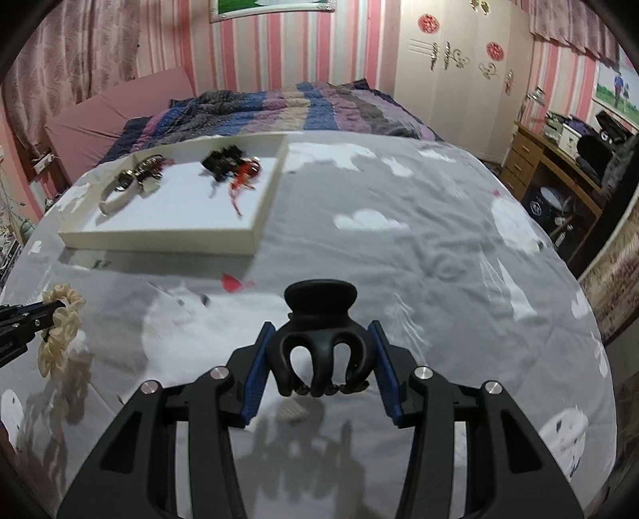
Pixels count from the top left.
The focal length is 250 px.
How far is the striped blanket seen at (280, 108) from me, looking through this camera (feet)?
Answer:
4.6 feet.
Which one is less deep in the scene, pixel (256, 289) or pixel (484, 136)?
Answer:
Pixel (256, 289).
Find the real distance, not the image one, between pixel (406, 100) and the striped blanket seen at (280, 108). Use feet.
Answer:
4.3 feet.
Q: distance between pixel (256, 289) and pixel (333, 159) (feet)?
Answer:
0.8 feet.
